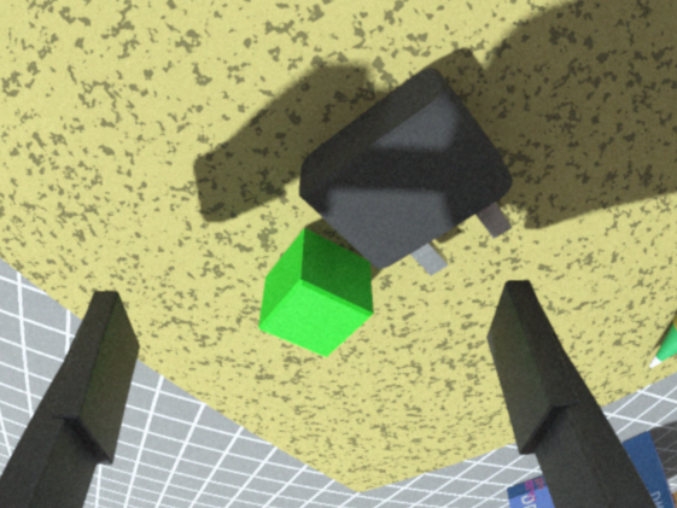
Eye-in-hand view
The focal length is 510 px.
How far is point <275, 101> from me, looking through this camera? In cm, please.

About 12.7 cm.

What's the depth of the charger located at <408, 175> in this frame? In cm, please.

It's about 11.8 cm away.

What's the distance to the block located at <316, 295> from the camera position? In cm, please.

It's 13.8 cm away.

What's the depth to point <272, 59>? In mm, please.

Close to 119 mm.

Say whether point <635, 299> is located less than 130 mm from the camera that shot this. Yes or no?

no

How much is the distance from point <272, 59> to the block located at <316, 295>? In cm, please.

Roughly 6.3 cm in a straight line.

